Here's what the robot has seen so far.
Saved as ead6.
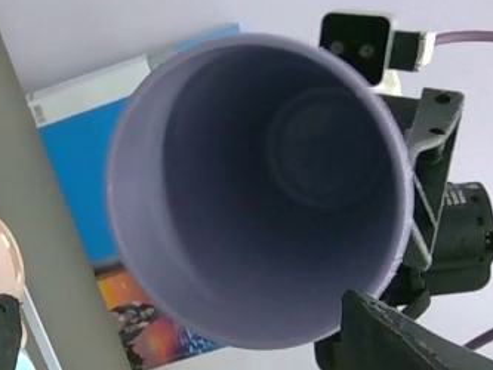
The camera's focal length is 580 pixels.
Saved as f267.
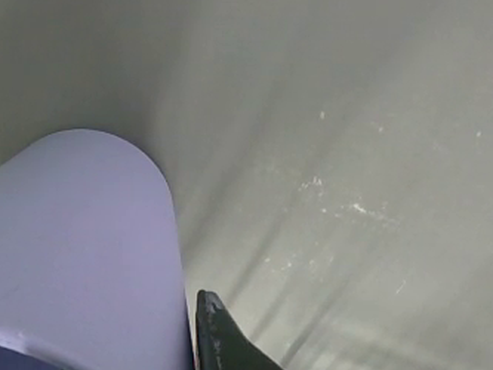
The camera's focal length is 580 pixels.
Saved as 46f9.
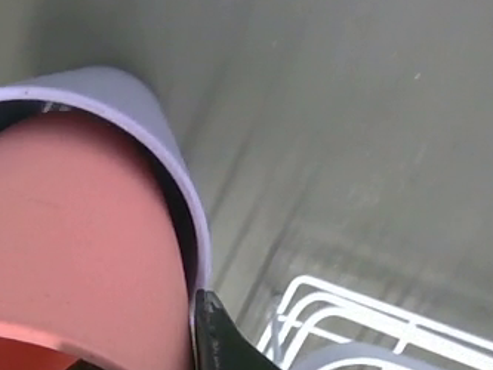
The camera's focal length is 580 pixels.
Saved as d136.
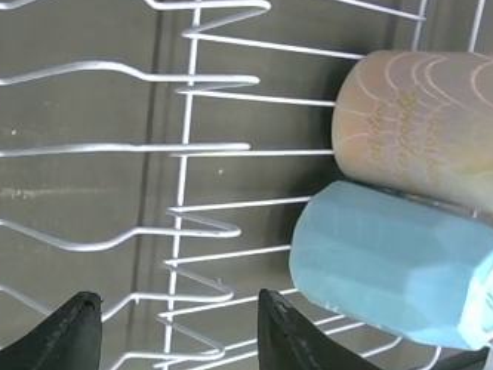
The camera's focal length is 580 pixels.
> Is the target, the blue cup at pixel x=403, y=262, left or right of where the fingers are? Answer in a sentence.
To center on the blue cup at pixel x=403, y=262, the arm must translate right.
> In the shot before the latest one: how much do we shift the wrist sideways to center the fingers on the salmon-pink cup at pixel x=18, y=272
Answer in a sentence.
The lateral move that lines the hand up with the salmon-pink cup at pixel x=18, y=272 is 1.0 in to the left.
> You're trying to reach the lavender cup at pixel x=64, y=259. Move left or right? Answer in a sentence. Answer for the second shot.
To bring the tool in line with the lavender cup at pixel x=64, y=259, nudge it left.
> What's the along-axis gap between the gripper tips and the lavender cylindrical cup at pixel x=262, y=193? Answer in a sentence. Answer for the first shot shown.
Moving straight along its axis, the tool tip reaches the level of the lavender cylindrical cup at pixel x=262, y=193 after 3.4 in.
